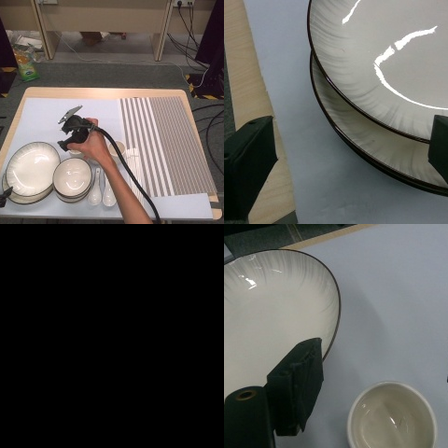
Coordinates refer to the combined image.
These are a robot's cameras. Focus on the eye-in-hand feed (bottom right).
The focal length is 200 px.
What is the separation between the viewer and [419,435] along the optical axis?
5.86 inches

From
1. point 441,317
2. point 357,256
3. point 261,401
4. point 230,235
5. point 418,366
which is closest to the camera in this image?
point 261,401

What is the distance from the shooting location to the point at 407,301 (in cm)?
25.5

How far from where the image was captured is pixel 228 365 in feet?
0.78

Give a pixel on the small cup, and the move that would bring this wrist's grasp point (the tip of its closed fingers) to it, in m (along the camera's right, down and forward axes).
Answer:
(392,417), offset (0.029, 0.073, 0.081)

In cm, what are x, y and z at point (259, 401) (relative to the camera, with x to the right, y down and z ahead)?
(-2.2, 2.0, 6.4)

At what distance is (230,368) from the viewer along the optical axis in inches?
9.24

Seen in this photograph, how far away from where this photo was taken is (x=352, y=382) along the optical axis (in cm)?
21.9

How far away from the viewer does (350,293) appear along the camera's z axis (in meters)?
0.27

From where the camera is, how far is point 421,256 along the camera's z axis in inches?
11.32

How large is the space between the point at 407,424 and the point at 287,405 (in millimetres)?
147

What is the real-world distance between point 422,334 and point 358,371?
90mm

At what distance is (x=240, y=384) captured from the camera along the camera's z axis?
22.5 centimetres

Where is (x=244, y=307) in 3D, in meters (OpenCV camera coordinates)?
(-0.109, -0.034, 0.264)

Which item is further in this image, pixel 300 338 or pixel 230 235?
pixel 230 235

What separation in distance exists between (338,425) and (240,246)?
1.41 m

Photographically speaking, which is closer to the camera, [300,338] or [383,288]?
[300,338]

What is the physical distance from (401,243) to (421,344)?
17.3 cm
